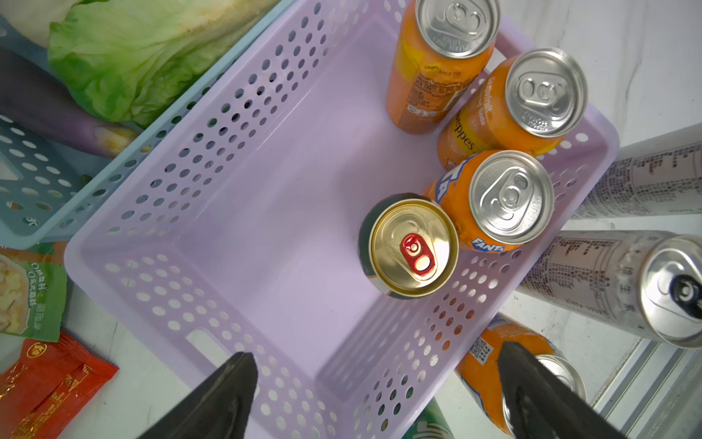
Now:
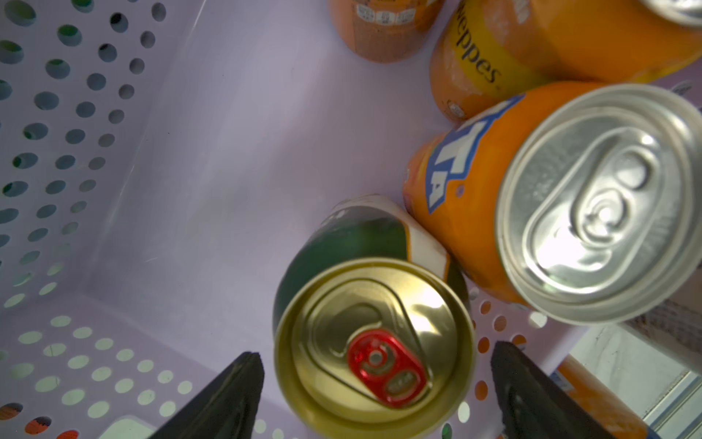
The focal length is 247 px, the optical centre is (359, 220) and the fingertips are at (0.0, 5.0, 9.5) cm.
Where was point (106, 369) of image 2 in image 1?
[190, 296]
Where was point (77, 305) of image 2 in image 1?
[172, 251]
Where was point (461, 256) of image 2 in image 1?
[453, 216]
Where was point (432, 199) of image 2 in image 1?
[439, 195]
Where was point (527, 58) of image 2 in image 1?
[487, 140]
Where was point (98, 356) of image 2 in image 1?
[184, 287]
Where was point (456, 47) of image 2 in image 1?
[454, 131]
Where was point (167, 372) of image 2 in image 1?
[224, 313]
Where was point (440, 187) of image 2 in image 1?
[445, 187]
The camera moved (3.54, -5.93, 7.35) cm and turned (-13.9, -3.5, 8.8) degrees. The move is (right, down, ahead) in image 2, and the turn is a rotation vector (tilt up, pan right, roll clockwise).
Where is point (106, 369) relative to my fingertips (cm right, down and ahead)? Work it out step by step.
Match in image 1: (190, 296)
Lens distortion: small
Corrected for the turn = (190, 296) rotated by (13.9, 3.5, -8.8) degrees = (227, 254)
Disparity in x = 227 - 106 = 121 px
Pixels from centre = 227 - 359 = -132 px
Depth = (focal length · move right - pixels from centre · move ahead) / disparity = (247 · 3.54 - (-132) · 7.35) / 121 = (874.38 - (-970.2)) / 121 = 1844.58 / 121 = 15.2 cm
Right of the camera ≈ -15.7 cm
Down from the camera ≈ 8.6 cm
From the fingertips = (right, down, depth) - fingertips = (-15.7, 8.6, 15.2) - (0.0, 5.0, 9.5) = (-15.7, 3.6, 5.7) cm
Is that point where the fingertips would close? no
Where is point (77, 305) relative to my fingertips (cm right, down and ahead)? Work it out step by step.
Match in image 1: (172, 251)
Lens distortion: small
Corrected for the turn = (172, 251) rotated by (13.9, 3.5, -8.8) degrees = (199, 217)
Disparity in x = 199 - 77 = 122 px
Pixels from centre = 199 - 359 = -160 px
Depth = (focal length · move right - pixels from centre · move ahead) / disparity = (247 · 3.54 - (-160) · 7.35) / 122 = (874.38 - (-1176)) / 122 = 2050.38 / 122 = 16.8 cm
Right of the camera ≈ -19.3 cm
Down from the camera ≈ 5.5 cm
From the fingertips = (right, down, depth) - fingertips = (-19.3, 5.5, 16.8) - (0.0, 5.0, 9.5) = (-19.3, 0.5, 7.3) cm
Is that point where the fingertips would close? no
